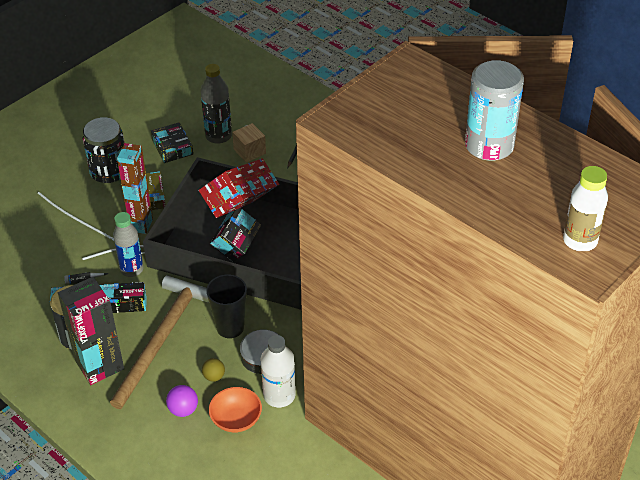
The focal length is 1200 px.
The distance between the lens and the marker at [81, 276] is 2.38 meters.
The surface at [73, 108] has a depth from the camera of 2.76 meters.
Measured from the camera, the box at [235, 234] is 2.40 meters away.
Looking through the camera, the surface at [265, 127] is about 2.71 meters away.
